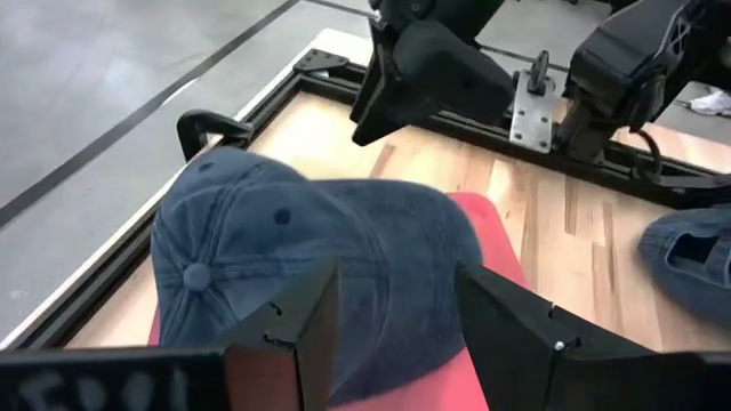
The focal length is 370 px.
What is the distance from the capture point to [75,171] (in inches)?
57.31

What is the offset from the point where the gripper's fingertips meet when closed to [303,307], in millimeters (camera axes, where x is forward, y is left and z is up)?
(-37, 23, 0)

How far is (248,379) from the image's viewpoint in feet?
0.132

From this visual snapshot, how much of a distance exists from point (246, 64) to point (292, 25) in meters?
0.551

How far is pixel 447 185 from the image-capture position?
1.371ft

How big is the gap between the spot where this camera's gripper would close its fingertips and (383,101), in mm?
166

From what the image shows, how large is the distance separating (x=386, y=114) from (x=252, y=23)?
8.280ft

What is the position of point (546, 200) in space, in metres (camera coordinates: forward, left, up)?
(0.421, -0.203, 0.010)

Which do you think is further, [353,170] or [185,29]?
[185,29]

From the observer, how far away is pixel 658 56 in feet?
1.072

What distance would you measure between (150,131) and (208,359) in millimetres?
1910

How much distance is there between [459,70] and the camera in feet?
0.584

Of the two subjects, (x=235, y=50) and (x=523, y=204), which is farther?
(x=235, y=50)

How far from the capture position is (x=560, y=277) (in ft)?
1.164

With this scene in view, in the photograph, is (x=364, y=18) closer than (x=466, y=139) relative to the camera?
No

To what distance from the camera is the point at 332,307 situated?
3.51 inches

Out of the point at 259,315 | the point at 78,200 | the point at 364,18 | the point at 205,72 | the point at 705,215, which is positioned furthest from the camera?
the point at 364,18

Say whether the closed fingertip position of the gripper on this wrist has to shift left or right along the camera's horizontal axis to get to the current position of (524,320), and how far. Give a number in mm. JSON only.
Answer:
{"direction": "right", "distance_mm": 19}

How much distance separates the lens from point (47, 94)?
5.708 ft

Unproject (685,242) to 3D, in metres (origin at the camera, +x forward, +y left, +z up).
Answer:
(0.350, -0.304, -0.032)

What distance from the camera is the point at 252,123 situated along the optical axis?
42.3 cm

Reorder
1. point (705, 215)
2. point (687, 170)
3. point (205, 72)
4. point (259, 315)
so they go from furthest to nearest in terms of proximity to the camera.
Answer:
point (205, 72) → point (687, 170) → point (705, 215) → point (259, 315)

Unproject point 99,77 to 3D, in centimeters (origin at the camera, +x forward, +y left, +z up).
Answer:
(186.2, 136.9, 67.2)

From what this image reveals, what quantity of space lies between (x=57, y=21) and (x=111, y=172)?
1.417 meters

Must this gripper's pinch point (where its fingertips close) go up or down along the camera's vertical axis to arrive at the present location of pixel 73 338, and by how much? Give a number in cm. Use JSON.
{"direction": "down", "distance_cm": 7.7}

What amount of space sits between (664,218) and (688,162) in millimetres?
168

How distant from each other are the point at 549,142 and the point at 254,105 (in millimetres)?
366
